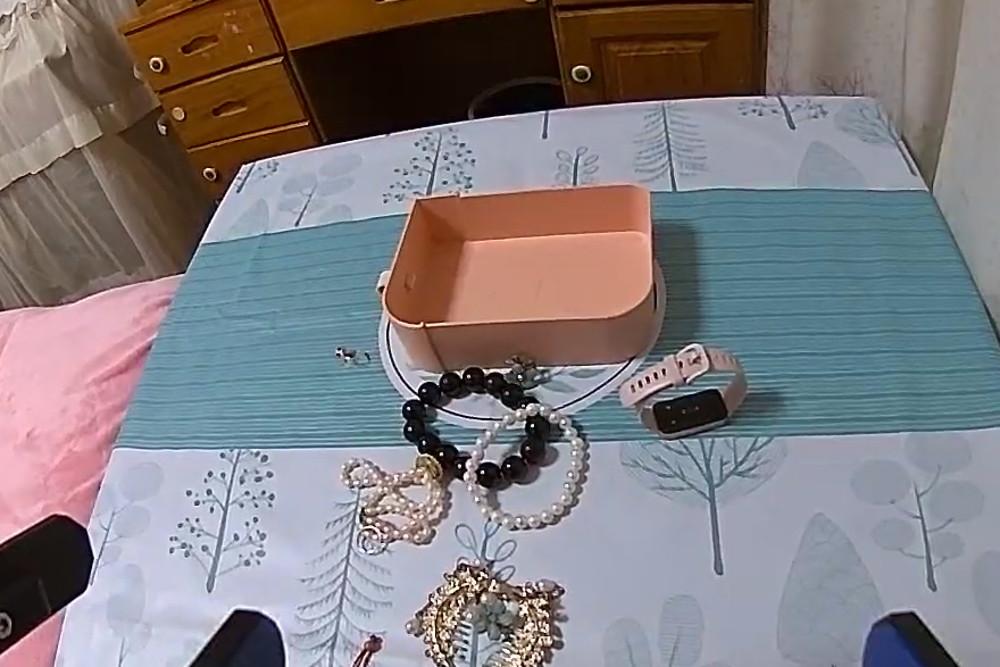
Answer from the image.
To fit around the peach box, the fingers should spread 8 in.
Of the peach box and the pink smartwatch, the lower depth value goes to the pink smartwatch.
